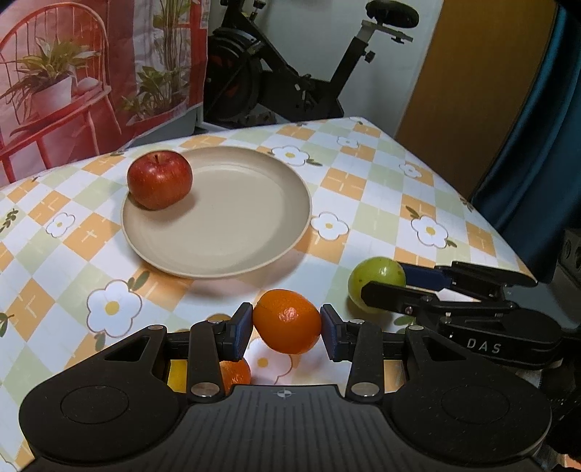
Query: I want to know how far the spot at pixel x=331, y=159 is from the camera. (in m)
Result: 0.386 m
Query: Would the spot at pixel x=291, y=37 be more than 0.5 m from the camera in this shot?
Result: yes
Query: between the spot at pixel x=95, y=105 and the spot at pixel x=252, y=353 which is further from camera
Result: the spot at pixel x=95, y=105
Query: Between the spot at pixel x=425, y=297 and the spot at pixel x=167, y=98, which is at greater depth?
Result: the spot at pixel x=167, y=98
